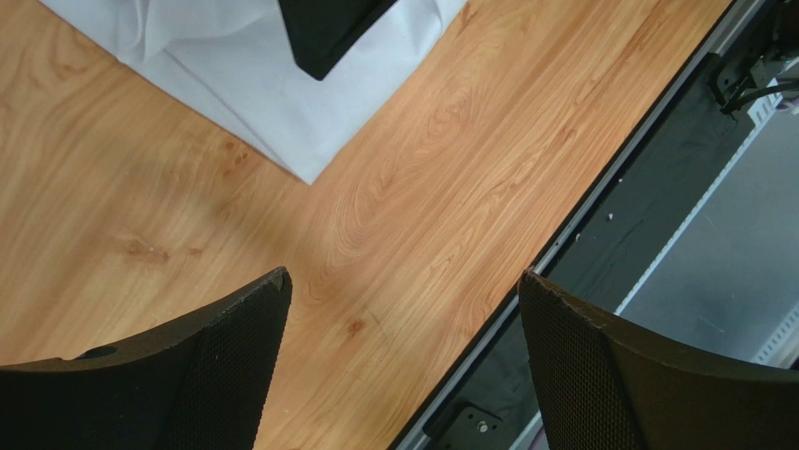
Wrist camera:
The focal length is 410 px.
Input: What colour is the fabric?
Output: White
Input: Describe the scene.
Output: A wooden tabletop fills most of the view, with a piece of white fabric lying near the top left and a black object partly over it. Two dark gripper fingers reach in from the bottom corners. Beyond the table's edge on the right are a dark metal frame, a cable and a grey surface.
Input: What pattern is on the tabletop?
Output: Wood grain with a few darker knots
Input: Along the gripper's pointing direction, how far is the fingertip plane from the white t-shirt at (271,94)?
Output: 160 millimeters
